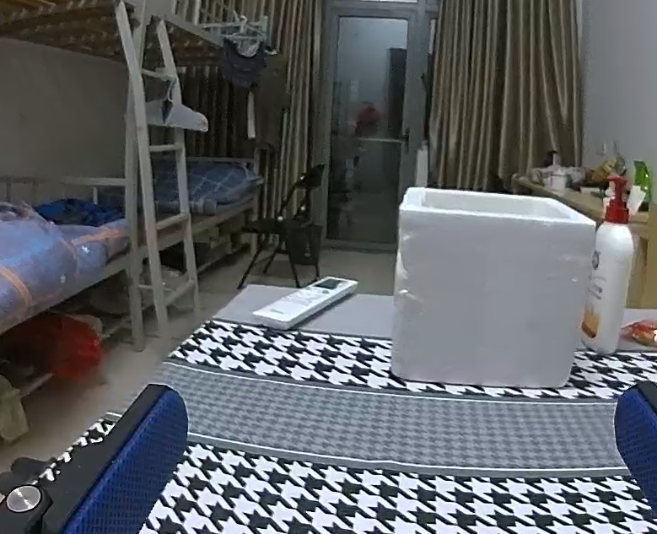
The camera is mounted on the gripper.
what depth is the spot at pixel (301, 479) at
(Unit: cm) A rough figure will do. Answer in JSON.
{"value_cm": 33}

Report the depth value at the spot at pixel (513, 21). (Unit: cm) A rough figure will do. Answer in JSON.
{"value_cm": 358}

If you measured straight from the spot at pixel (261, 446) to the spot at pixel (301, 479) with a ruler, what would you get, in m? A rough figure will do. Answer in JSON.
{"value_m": 0.05}

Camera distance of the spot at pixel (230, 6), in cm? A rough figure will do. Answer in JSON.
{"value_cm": 388}

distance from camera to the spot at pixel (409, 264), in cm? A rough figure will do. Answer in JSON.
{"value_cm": 45}

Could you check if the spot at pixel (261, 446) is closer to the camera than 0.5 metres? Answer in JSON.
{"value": true}

